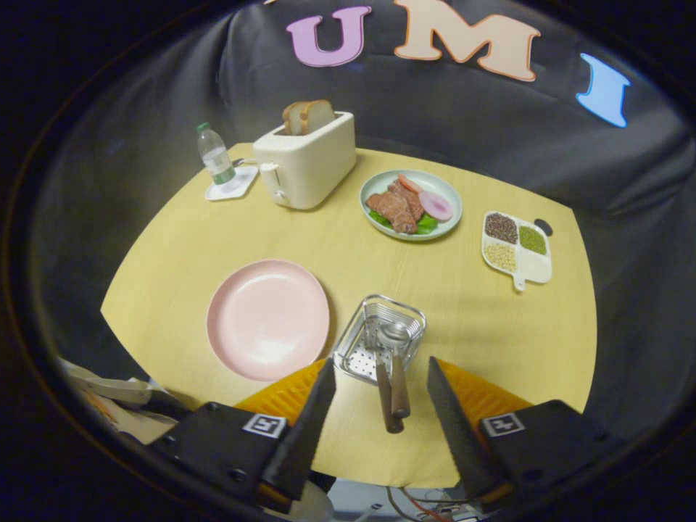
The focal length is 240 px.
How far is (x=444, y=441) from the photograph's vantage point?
8.50 inches

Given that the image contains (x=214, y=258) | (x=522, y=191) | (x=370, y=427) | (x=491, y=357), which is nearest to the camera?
(x=370, y=427)

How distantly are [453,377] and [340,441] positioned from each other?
0.27 metres

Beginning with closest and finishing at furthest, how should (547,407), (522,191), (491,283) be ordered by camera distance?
(547,407) → (491,283) → (522,191)

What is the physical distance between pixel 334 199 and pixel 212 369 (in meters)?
0.44

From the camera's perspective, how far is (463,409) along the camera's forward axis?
7.2 cm

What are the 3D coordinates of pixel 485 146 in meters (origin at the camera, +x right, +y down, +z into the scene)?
(0.351, -0.364, 0.490)

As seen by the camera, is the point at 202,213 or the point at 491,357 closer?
the point at 491,357

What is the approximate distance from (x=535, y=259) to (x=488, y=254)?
104 millimetres

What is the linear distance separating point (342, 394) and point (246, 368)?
14.6 cm

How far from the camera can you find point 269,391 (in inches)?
3.85

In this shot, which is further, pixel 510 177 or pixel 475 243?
pixel 510 177

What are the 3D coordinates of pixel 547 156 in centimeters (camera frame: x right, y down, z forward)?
(49.7, -33.1, 39.1)

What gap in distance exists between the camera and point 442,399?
94 millimetres

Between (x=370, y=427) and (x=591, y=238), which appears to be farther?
(x=591, y=238)

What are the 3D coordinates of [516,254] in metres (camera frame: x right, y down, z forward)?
(0.298, -0.016, 0.347)

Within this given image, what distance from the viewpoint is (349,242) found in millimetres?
420

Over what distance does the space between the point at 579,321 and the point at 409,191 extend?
459 mm

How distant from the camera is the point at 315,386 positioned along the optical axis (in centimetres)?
10.5

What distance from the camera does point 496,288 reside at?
337 millimetres

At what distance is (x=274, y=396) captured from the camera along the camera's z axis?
0.09 metres

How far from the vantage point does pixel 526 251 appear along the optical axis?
348mm

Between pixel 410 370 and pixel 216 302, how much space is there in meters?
0.32
